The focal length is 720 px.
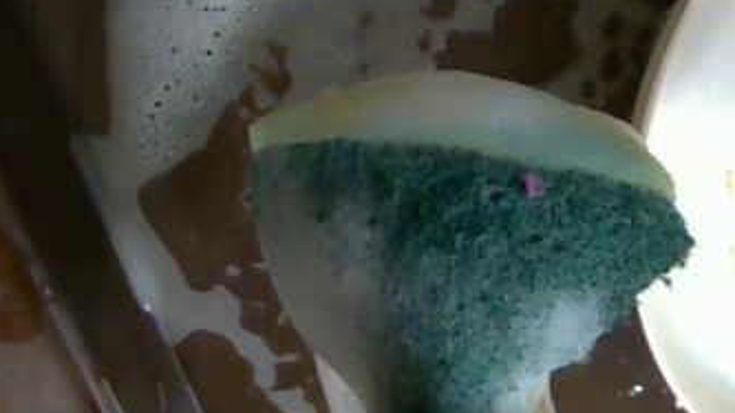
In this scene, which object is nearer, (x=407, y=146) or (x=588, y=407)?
(x=407, y=146)

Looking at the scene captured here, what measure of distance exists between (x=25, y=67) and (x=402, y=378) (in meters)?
0.113

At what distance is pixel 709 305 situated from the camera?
19.0 cm

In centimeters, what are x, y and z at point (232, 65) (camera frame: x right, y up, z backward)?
(-2.8, 3.0, -15.6)

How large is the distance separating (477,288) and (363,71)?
9.3 centimetres

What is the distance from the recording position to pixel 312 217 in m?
0.083

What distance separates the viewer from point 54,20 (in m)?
0.150

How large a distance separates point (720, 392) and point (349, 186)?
0.537 feet

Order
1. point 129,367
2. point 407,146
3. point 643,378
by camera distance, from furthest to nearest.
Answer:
point 643,378 → point 129,367 → point 407,146

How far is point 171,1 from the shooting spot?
0.151 metres

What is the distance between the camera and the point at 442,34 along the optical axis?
0.518 feet

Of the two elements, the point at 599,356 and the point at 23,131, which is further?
the point at 599,356

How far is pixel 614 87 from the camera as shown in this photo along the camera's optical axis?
0.166m

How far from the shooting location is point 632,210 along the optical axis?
77 millimetres

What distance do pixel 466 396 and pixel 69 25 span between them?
117mm

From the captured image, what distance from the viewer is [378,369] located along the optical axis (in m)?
0.080

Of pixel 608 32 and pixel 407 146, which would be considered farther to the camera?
pixel 608 32

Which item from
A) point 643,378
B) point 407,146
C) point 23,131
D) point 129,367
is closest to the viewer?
point 407,146

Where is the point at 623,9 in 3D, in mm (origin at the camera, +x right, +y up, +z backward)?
(60, 46, -160)

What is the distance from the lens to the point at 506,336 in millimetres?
77

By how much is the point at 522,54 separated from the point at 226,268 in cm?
8.4

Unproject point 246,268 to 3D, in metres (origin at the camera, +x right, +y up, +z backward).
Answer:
(-0.027, -0.014, -0.172)

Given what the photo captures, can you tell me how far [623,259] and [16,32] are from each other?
0.421 feet
